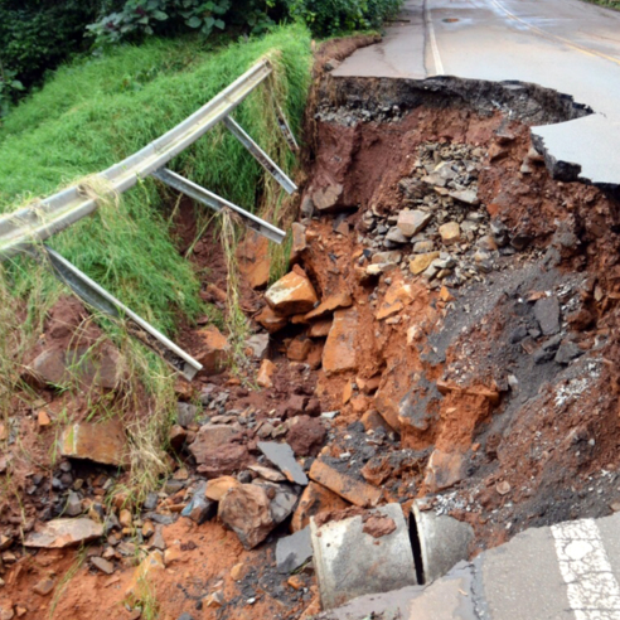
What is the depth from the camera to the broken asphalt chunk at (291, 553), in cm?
528.5
